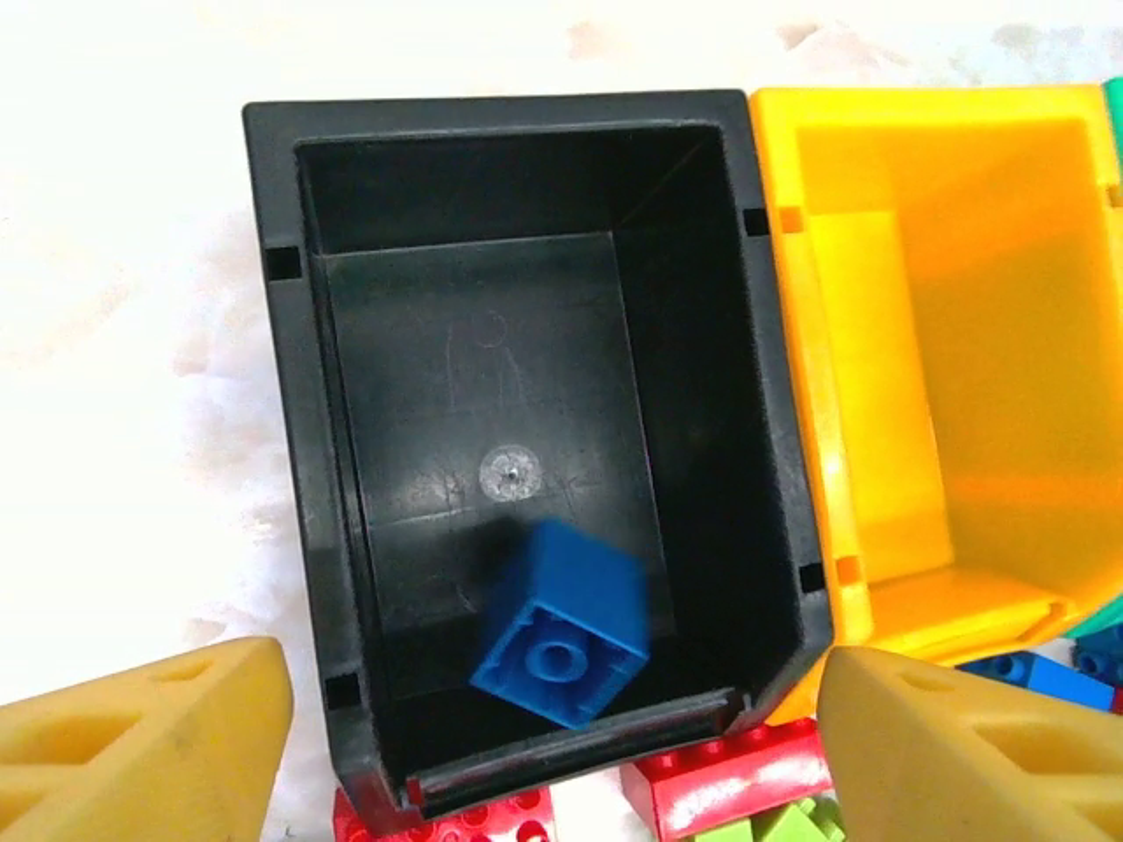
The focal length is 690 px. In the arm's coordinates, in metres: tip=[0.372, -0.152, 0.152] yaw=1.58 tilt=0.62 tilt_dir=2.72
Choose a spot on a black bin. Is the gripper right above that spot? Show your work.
Black bin: pixel (523, 306)
Where the gripper would land: (435, 573)
Offset right in the image ≈ 0.027 m
Offset up in the image ≈ 0.089 m
Image right, in the arm's axes = (cos(yaw), sin(yaw)) = (cos(1.58), sin(1.58)) = (-0.009, 1.000)
Image up, in the arm's axes = (-sin(yaw), cos(yaw)) = (-1.000, -0.009)
Move = offset right × image right + offset up × image up = 0.027 × (-0.009, 1.000) + 0.089 × (-1.000, -0.009) = (-0.089, 0.026) m
Target = tip + move = (0.372, -0.152) + (-0.089, 0.026) = (0.283, -0.126) m
Length of the move = √((-0.089)² + 0.026²) = 0.093 m
Lined up (within 0.02 m)? 0.093 ≥ 0.02, so no
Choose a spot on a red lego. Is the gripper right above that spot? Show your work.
Red lego: pixel (692, 790)
Where the gripper would land: (435, 573)
Offset right in the image ≈ 0.075 m
Offset up in the image ≈ -0.064 m
Image right, in the arm's axes = (cos(yaw), sin(yaw)) = (cos(1.58), sin(1.58)) = (-0.009, 1.000)
Image up, in the arm's axes = (-sin(yaw), cos(yaw)) = (-1.000, -0.009)
Move = offset right × image right + offset up × image up = 0.075 × (-0.009, 1.000) + (-0.064) × (-1.000, -0.009) = (0.063, 0.076) m
Target = tip + move = (0.372, -0.152) + (0.063, 0.076) = (0.435, -0.076) m
Length of the move = √(0.063² + 0.076²) = 0.099 m
Lined up (within 0.02 m)? 0.099 ≥ 0.02, so no
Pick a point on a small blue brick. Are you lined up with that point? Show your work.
Small blue brick: pixel (567, 609)
Where the gripper would land: (435, 573)
Offset right in the image ≈ 0.024 m
Offset up in the image ≈ -0.002 m
Image right, in the arm's axes = (cos(yaw), sin(yaw)) = (cos(1.58), sin(1.58)) = (-0.009, 1.000)
Image up, in the arm's axes = (-sin(yaw), cos(yaw)) = (-1.000, -0.009)
Move = offset right × image right + offset up × image up = 0.024 × (-0.009, 1.000) + (-0.002) × (-1.000, -0.009) = (0.002, 0.024) m
Target = tip + move = (0.372, -0.152) + (0.002, 0.024) = (0.374, -0.128) m
Length of the move = √(0.002² + 0.024²) = 0.024 m
Lined up (within 0.02 m)? 0.024 ≥ 0.02, so no
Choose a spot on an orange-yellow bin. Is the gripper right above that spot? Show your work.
Orange-yellow bin: pixel (944, 223)
Where the gripper would land: (435, 573)
Offset right in the image ≈ 0.179 m
Offset up in the image ≈ 0.126 m
Image right, in the arm's axes = (cos(yaw), sin(yaw)) = (cos(1.58), sin(1.58)) = (-0.009, 1.000)
Image up, in the arm's axes = (-sin(yaw), cos(yaw)) = (-1.000, -0.009)
Move = offset right × image right + offset up × image up = 0.179 × (-0.009, 1.000) + 0.126 × (-1.000, -0.009) = (-0.128, 0.178) m
Target = tip + move = (0.372, -0.152) + (-0.128, 0.178) = (0.244, 0.026) m
Length of the move = √((-0.128)² + 0.178²) = 0.219 m
Lined up (within 0.02 m)? 0.219 ≥ 0.02, so no
